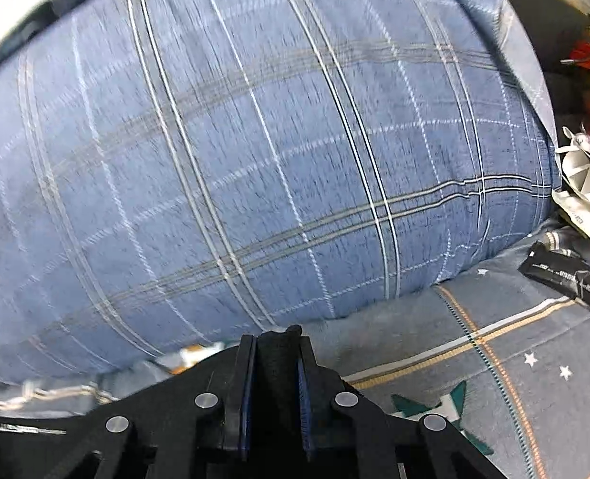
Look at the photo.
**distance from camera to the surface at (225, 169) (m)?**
0.25 m

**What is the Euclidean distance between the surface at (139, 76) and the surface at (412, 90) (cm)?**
26 cm

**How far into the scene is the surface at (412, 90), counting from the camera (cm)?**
25 cm

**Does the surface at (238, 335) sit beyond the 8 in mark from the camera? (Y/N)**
Y

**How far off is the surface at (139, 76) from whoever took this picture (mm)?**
217 mm

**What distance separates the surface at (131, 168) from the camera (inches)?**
9 in

